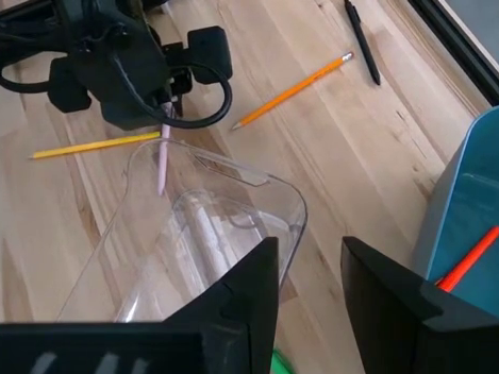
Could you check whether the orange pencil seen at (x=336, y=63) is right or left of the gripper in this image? right
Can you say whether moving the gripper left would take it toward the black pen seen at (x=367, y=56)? no
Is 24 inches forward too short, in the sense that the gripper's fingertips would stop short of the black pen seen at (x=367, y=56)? no
